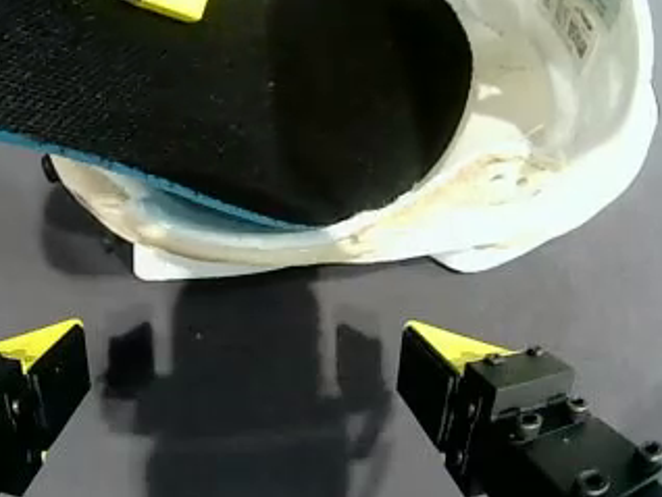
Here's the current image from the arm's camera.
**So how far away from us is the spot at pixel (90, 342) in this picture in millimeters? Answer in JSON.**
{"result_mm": 182}

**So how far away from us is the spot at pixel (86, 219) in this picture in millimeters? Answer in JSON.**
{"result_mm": 185}

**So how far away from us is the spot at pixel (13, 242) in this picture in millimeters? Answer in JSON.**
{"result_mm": 176}

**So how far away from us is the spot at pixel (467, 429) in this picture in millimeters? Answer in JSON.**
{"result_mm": 83}

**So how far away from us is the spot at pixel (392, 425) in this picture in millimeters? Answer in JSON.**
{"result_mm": 207}

